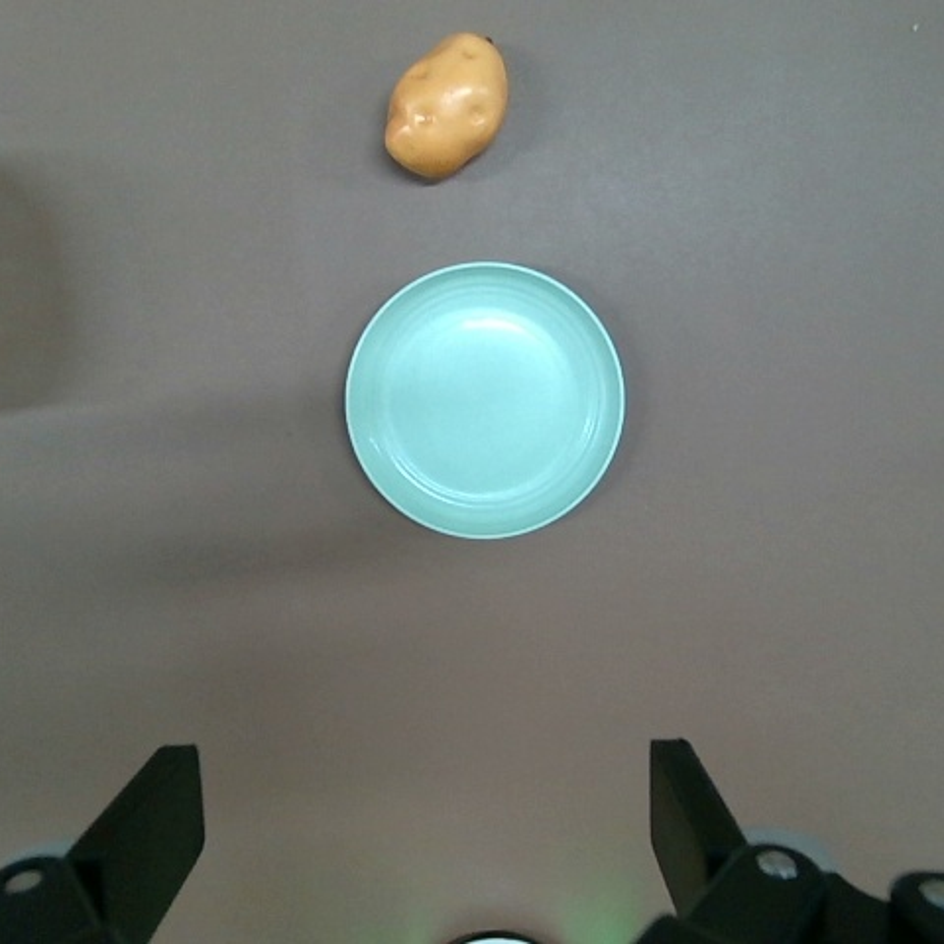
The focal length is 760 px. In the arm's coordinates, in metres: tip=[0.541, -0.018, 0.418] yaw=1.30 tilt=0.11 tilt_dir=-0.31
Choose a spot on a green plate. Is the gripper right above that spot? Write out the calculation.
Green plate: pixel (486, 400)
Spot straight below the gripper: (471, 412)
Offset right in the picture ≈ 0.011 m
Offset up in the picture ≈ 0.008 m
Picture right, in the arm's axes = (cos(yaw), sin(yaw)) = (cos(1.30), sin(1.30)) = (0.267, 0.964)
Picture up, in the arm's axes = (-sin(yaw), cos(yaw)) = (-0.964, 0.267)
Move = offset right · picture right + offset up · picture up = 0.011 · (0.267, 0.964) + 0.008 · (-0.964, 0.267) = (-0.005, 0.013) m
Target = tip + move = (0.541, -0.018) + (-0.005, 0.013) = (0.536, -0.005) m
Distance to move = √((-0.005)² + 0.013²) = 0.014 m
Lined up (within 0.02 m)? 0.014 < 0.02, so yes
